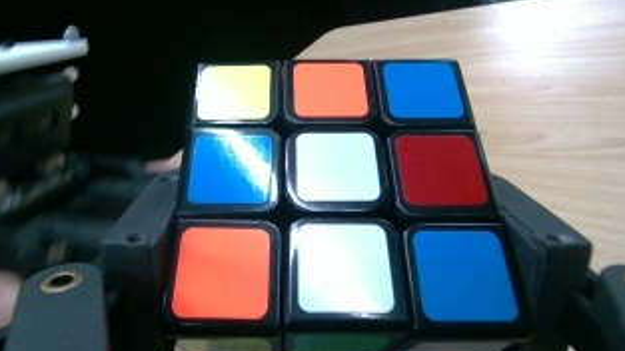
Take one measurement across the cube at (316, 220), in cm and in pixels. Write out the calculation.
Real size: about 5.9 cm
Edges: (176, 220), (502, 220)
Size in the image = 502 - 176 = 326 px
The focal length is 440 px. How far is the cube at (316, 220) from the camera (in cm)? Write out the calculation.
Depth = focal length * real size / size in the image = 440 * 5.9 / 326 = 8.0 cm
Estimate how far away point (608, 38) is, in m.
0.35
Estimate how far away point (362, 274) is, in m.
0.07
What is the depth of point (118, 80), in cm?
112.1
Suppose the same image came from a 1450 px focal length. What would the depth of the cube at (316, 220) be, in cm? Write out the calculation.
Depth = focal length * real size / size in the image = 1450 * 5.9 / 326 = 26.2 cm
